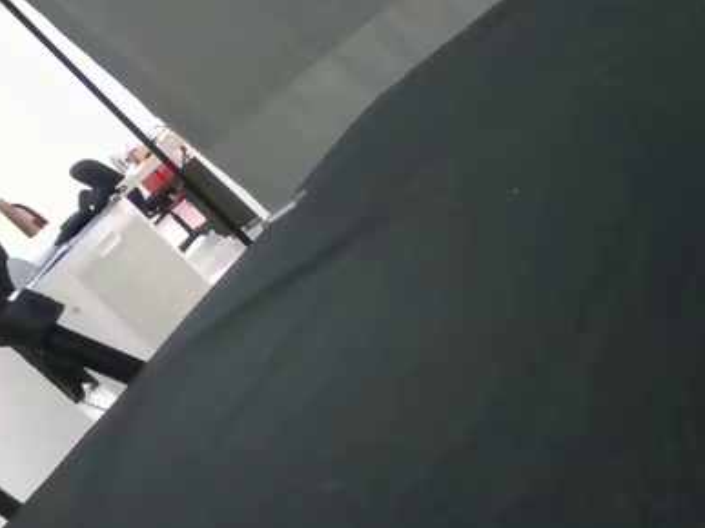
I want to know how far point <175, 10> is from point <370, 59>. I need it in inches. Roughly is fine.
17 inches.
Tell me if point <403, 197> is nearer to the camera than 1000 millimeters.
Yes.
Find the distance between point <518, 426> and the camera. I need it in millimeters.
261 millimeters.
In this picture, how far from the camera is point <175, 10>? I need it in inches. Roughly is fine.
85 inches.
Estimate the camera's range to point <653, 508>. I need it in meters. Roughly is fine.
0.20 meters.
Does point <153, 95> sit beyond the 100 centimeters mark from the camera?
Yes.
